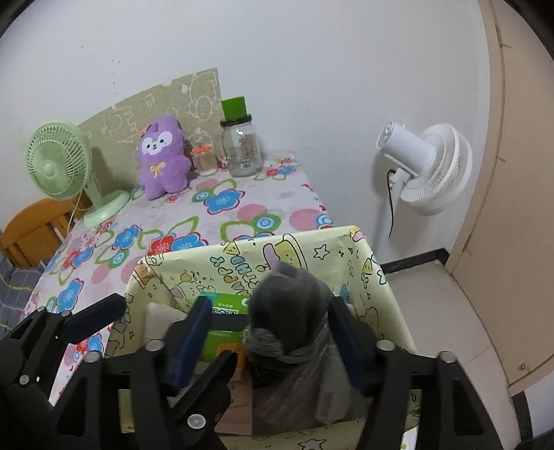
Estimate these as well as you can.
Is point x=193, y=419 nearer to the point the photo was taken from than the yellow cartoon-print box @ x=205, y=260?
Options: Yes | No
Yes
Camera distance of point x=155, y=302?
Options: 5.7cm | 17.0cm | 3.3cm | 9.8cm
17.0cm
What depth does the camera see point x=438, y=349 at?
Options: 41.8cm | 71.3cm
71.3cm
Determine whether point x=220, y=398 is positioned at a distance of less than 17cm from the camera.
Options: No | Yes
Yes
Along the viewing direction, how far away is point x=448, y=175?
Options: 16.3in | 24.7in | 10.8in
16.3in
